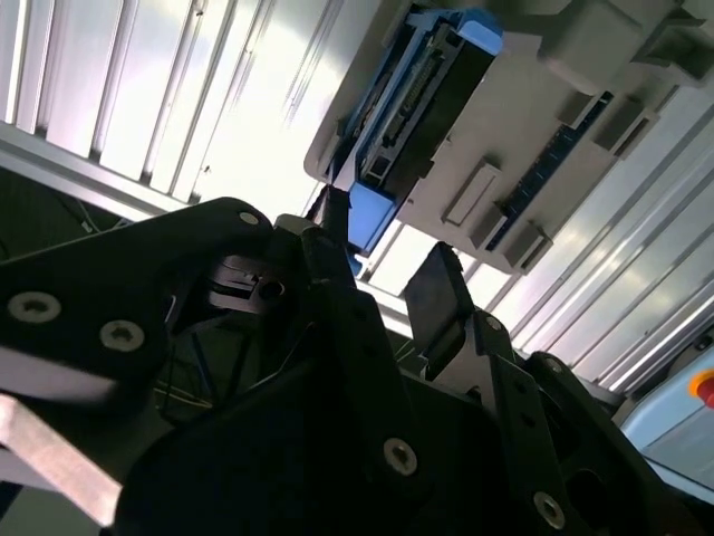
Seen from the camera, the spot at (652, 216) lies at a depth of 36.9 centimetres.
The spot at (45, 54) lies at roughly 30.3 centimetres from the camera.
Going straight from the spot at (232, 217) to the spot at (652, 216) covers 38.5 centimetres.
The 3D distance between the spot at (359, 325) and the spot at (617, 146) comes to 30.2 centimetres.
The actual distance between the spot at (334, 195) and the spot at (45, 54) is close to 28.6 centimetres.
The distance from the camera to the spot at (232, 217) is 10.7 centimetres.
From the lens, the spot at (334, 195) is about 15.0 centimetres away.
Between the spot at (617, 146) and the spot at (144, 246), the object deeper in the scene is the spot at (617, 146).
